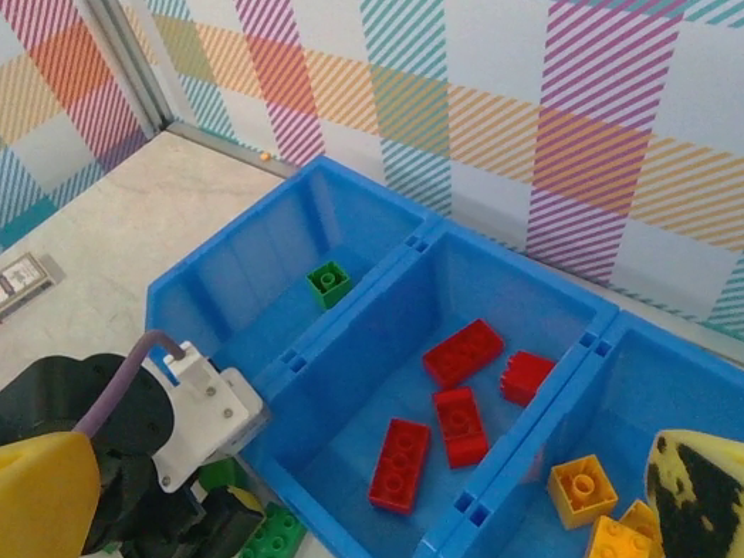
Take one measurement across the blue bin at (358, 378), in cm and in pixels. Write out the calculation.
Actual size ≈ 24.4 cm
Edge pixels: (307, 523), (545, 269)
Size in pixels = √((545 - 307)² + (523 - 269)²) = 348 px
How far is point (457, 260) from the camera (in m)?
0.463
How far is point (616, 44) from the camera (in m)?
0.386
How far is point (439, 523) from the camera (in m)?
0.309
